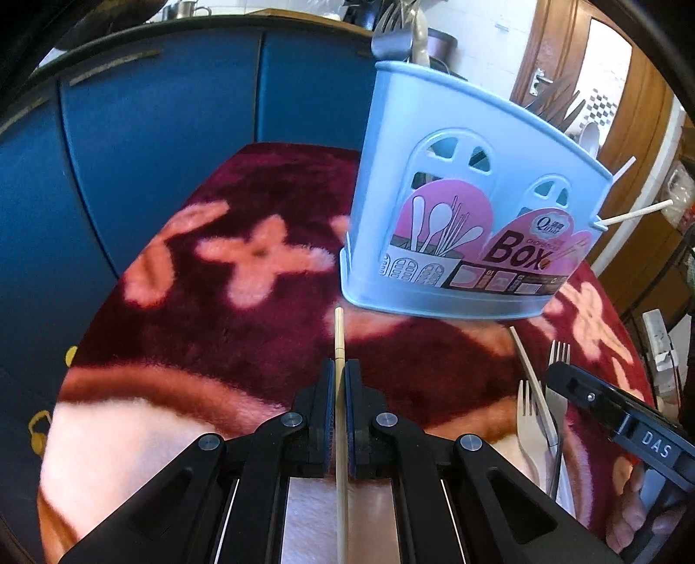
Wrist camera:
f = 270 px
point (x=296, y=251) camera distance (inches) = 7.7
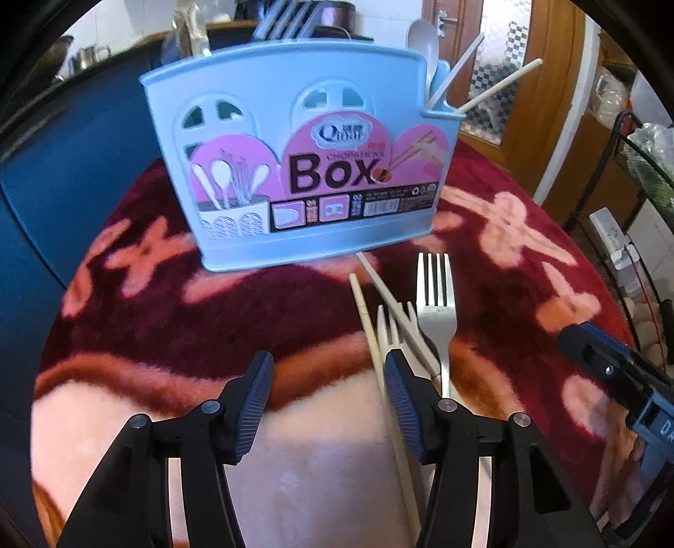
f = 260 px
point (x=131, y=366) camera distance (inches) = 4.6
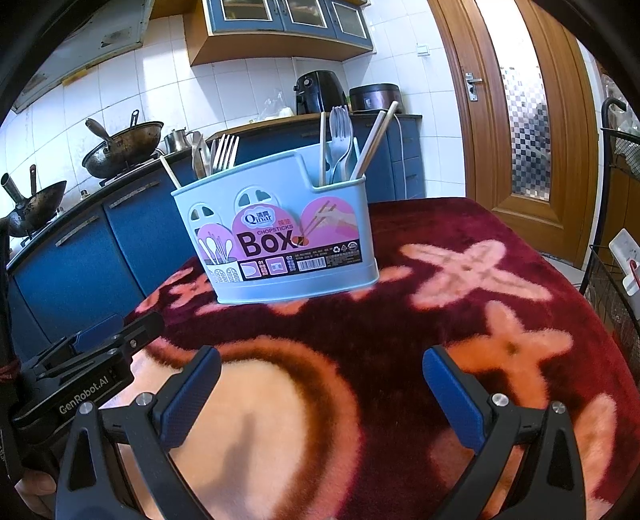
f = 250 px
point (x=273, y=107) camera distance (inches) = 35.7
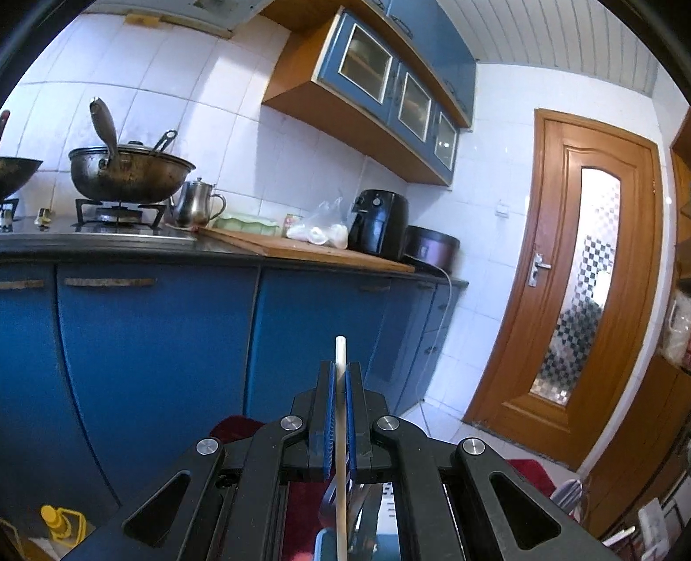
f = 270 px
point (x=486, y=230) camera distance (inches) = 53.7
